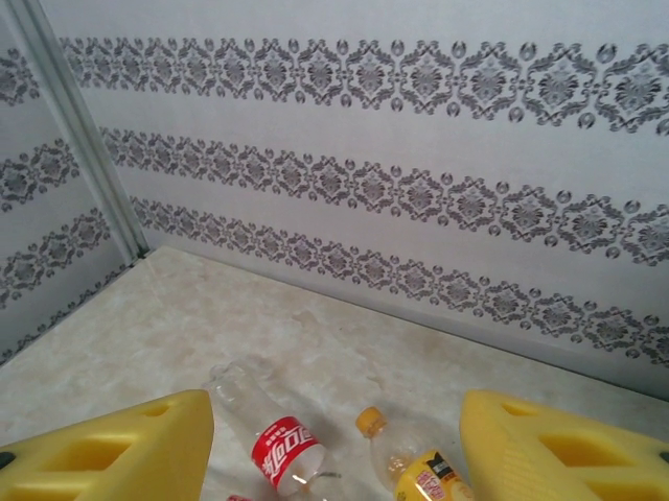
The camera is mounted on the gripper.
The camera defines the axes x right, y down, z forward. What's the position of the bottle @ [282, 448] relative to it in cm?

(-5.1, 19.2, 40.5)

